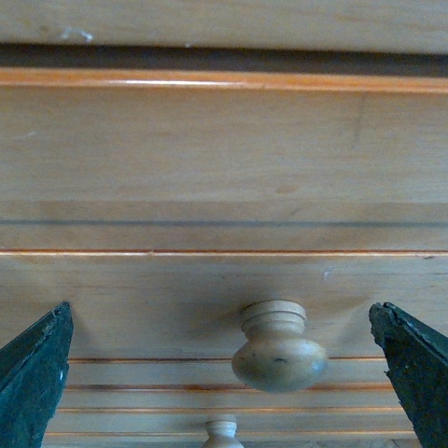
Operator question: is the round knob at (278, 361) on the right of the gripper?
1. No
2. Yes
2
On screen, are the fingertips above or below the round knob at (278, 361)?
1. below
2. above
2
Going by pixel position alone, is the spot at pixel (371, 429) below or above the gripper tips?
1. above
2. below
2
